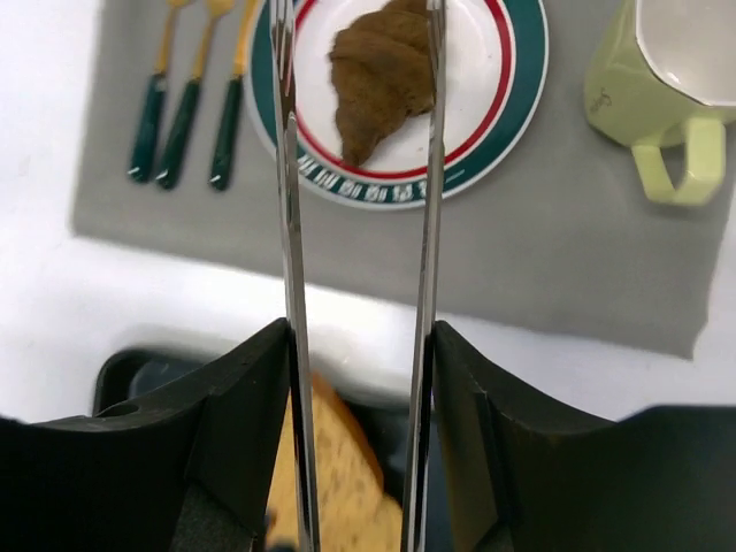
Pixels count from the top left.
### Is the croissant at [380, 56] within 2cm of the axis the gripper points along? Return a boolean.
true

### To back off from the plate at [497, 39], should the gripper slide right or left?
left

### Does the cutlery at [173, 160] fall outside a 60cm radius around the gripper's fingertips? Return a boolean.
false

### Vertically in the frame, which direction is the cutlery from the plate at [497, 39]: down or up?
down

